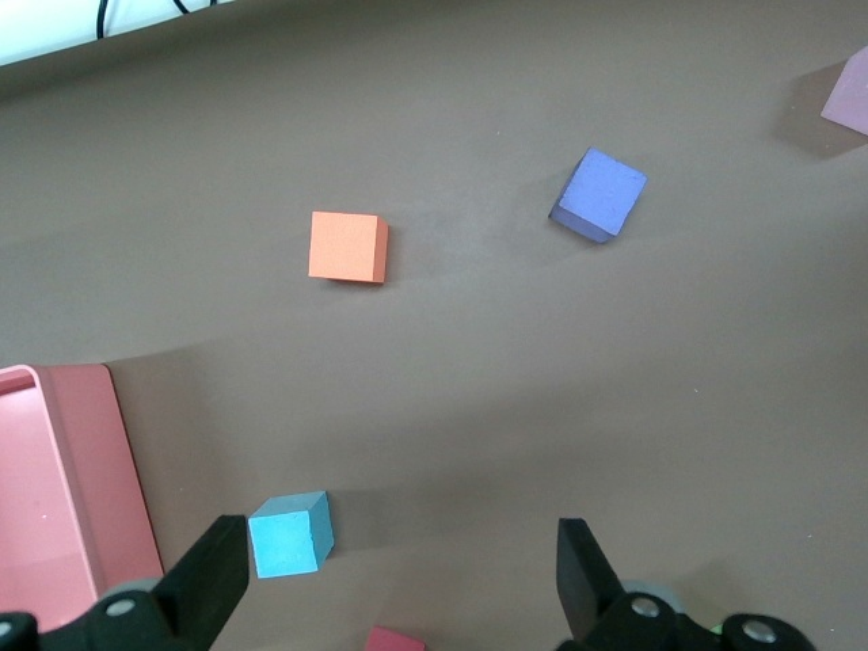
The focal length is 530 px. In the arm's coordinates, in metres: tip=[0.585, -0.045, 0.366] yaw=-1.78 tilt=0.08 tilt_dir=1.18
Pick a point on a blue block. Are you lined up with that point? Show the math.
Blue block: pixel (601, 193)
Where the gripper would land: (458, 364)
Gap right in the image: about 0.131 m
Gap up in the image: about 0.159 m
Image right, in the arm's axes = (cos(yaw), sin(yaw)) = (cos(-1.78), sin(-1.78)) = (-0.208, -0.978)
Image up, in the arm's axes = (-sin(yaw), cos(yaw)) = (0.978, -0.208)
Move = gap right * image right + gap up * image up = 0.131 * (-0.208, -0.978) + 0.159 * (0.978, -0.208) = (0.128, -0.161) m
Target = tip + move = (0.585, -0.045) + (0.128, -0.161) = (0.713, -0.206) m
Length of the move = sqrt(0.128^2 + (-0.161)^2) = 0.206 m
Lined up (within 0.02 m)? 0.206 >= 0.02, so no
